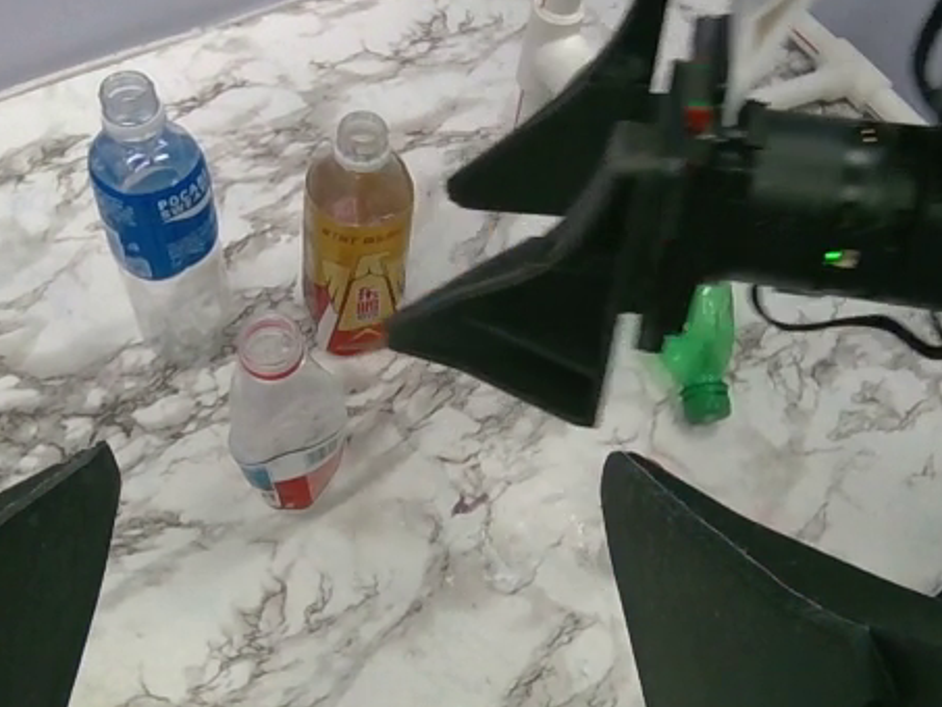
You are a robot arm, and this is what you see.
left or right for the blue-labelled bottle at (146, 167) Left.
How much more must the gripper move forward for its fingers to be level with the blue-labelled bottle at (146, 167) in centimetres? 26.8 centimeters.
How far away along the pointing direction is the red-gold label at (354, 271) from the gripper fingertips in centimetres? 27.6 centimeters.
With respect to the gripper, is the red-gold label at (354, 271) located on the left or on the right? Left.
